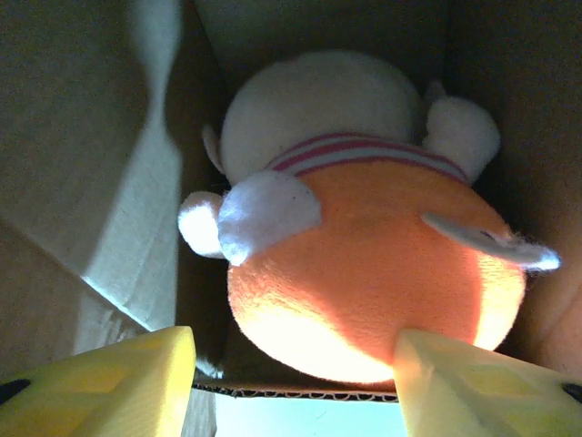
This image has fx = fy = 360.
hey which is further back, the spot at (130, 401) or the spot at (336, 349)
A) the spot at (130, 401) B) the spot at (336, 349)
Answer: B
Please determine how far apart the spot at (277, 192) and the plush toy at pixel (364, 274) are.
A) 0.6 centimetres B) 1.0 centimetres C) 3.1 centimetres D) 1.8 centimetres
Answer: C
Distance from the spot at (426, 365) to the spot at (442, 232)?
A) 3.3 centimetres B) 1.6 centimetres
Answer: A
